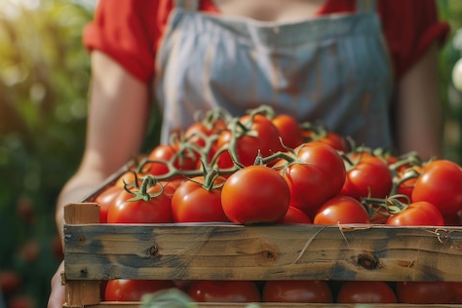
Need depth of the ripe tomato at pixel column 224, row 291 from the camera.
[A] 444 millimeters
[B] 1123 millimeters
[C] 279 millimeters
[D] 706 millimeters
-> B
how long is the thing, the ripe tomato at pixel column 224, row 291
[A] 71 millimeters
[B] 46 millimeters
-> A
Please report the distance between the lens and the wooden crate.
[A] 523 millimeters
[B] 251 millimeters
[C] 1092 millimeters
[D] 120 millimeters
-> C
